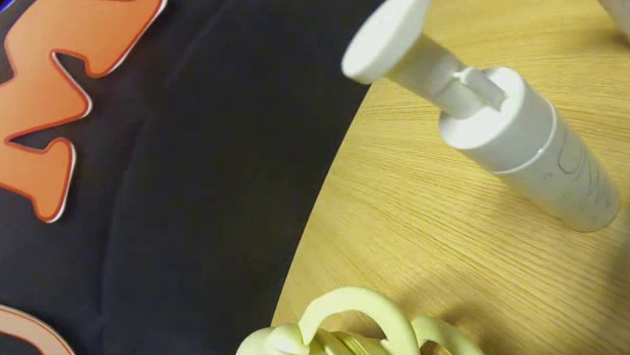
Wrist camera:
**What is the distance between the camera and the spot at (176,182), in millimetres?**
approximately 519 millimetres

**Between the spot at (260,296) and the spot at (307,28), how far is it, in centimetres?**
approximately 55.4 centimetres

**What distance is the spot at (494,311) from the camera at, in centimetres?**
approximately 20.8 centimetres

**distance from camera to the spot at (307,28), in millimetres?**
approximately 502 millimetres

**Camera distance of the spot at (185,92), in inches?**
approximately 18.9 inches

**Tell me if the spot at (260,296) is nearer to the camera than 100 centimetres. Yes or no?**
yes

